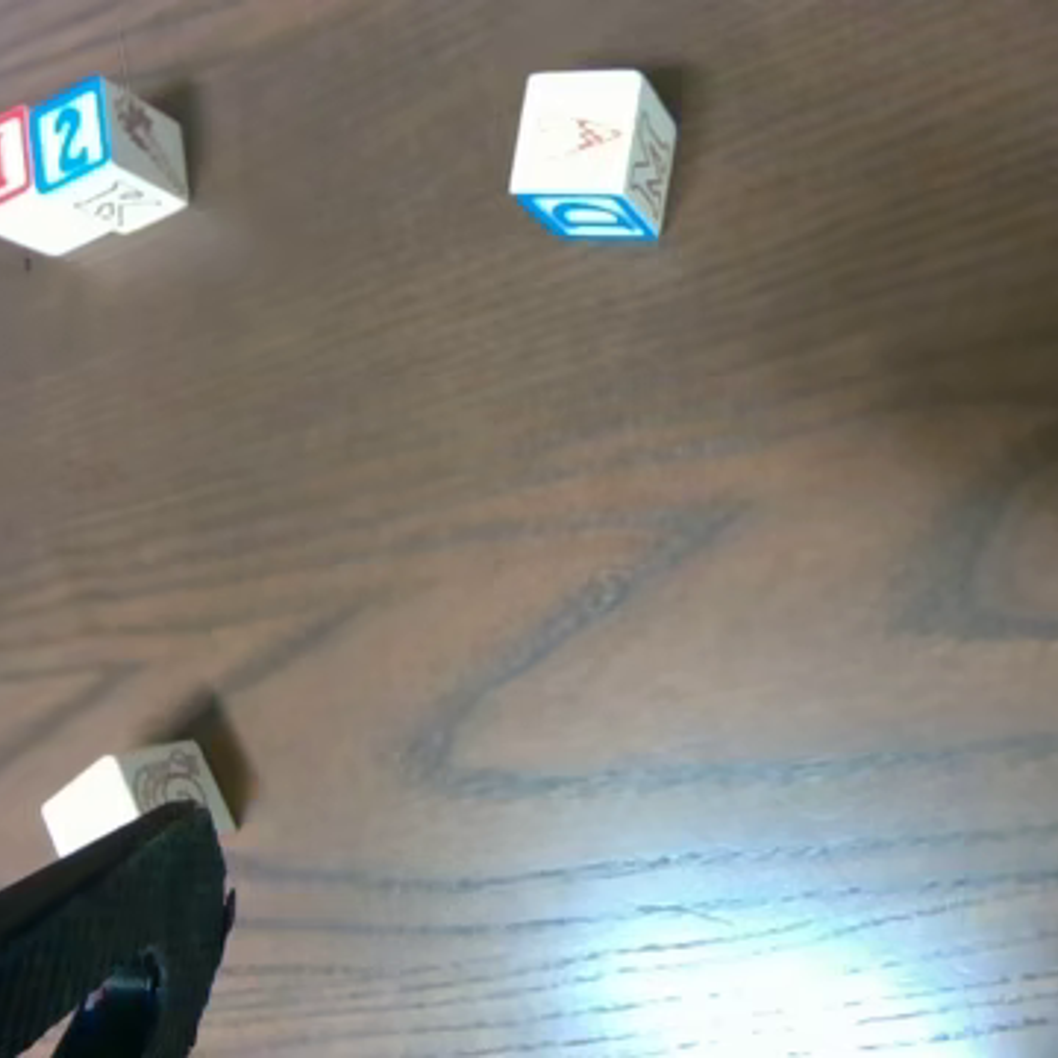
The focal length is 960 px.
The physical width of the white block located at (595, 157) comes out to 1.5 inches.
